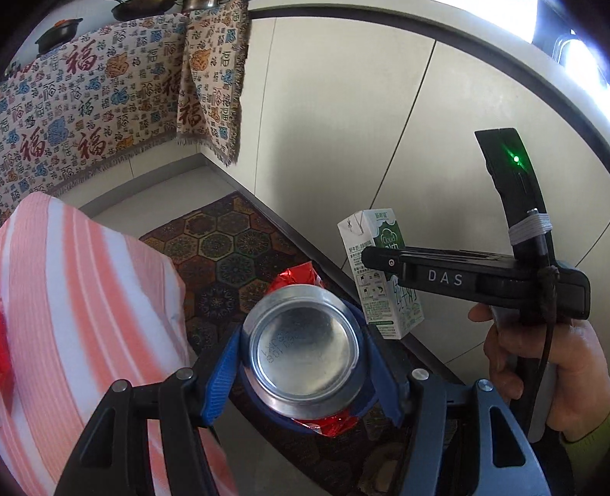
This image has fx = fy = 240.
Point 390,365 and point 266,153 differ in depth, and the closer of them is point 390,365.
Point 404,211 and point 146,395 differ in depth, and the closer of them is point 146,395.
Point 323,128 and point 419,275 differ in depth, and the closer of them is point 419,275.
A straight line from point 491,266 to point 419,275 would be 3.6 cm long.
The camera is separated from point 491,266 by 7.7 cm.
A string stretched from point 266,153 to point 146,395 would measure 69.0 cm.
